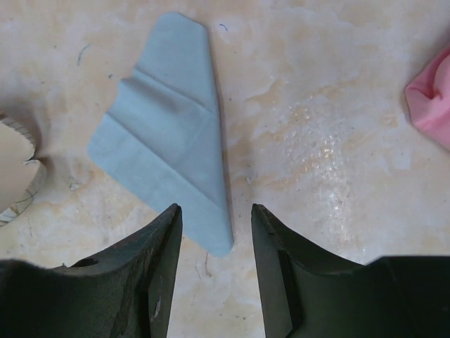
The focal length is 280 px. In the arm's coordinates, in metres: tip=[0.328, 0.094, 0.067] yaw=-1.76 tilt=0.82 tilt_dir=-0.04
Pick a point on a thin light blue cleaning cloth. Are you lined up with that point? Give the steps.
Thin light blue cleaning cloth: at (155, 141)
Spot straight below the gripper: (230, 193)
Gap right in the picture ≈ -0.055 m
Gap up in the picture ≈ 0.038 m
Picture right, in the arm's axes = (cos(yaw), sin(yaw)) = (cos(-1.76), sin(-1.76)) = (-0.188, -0.982)
Picture up, in the arm's axes = (-sin(yaw), cos(yaw)) = (0.982, -0.188)
Move = gap right * picture right + gap up * picture up = -0.055 * (-0.188, -0.982) + 0.038 * (0.982, -0.188) = (0.048, 0.047) m
Target = tip + move = (0.328, 0.094) + (0.048, 0.047) = (0.376, 0.141) m
Length of the move = sqrt(0.048^2 + 0.047^2) = 0.067 m
Lined up (within 0.02 m)? 0.067 >= 0.02, so no
